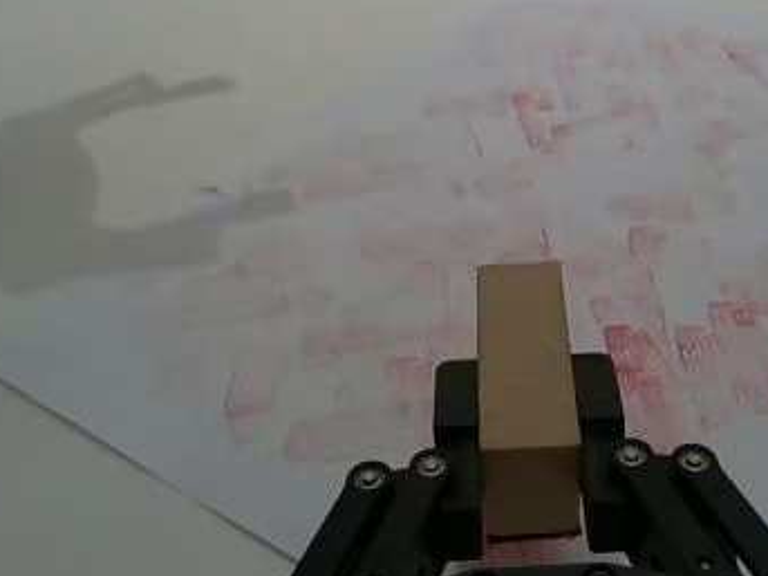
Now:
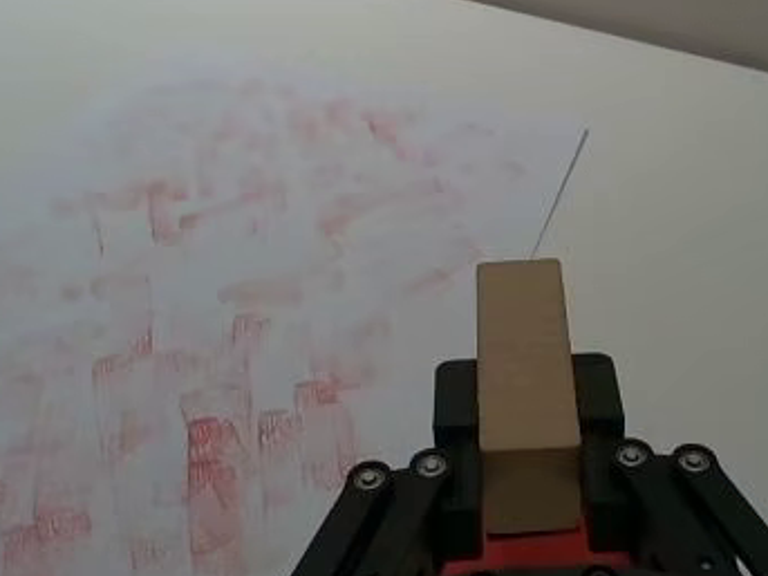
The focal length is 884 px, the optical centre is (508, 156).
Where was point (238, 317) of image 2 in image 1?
[631, 228]
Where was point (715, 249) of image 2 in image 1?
out of view
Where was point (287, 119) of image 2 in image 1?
[639, 43]
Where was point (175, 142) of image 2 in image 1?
[531, 56]
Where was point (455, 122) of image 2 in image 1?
out of view
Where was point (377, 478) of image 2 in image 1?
on the gripper
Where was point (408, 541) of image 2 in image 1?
on the gripper
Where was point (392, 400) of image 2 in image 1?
out of view
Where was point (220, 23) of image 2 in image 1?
out of view
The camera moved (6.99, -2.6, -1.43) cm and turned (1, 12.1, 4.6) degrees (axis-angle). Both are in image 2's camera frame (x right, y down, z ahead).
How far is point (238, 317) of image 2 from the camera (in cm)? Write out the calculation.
Same point in image 1: (631, 228)
Lens distortion: small
With the camera's turn undone = (631, 228) rotated by (-1, -12.1, -4.6) degrees = (450, 240)
Shift in x = 450 - 238 = 212 px
Pixels from centre = 450 - 508 = -58 px
Depth = (focal length * move right - pixels from centre * move ahead) / shift = (884 * 6.99 - (-58) * (-1.43)) / 212 = (6179.16 - 82.94) / 212 = 6096.22 / 212 = 28.8 cm
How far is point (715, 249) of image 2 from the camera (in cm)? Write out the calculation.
Same point in image 1: out of view, so can't triangulate
Estimated depth: about 33.7 cm
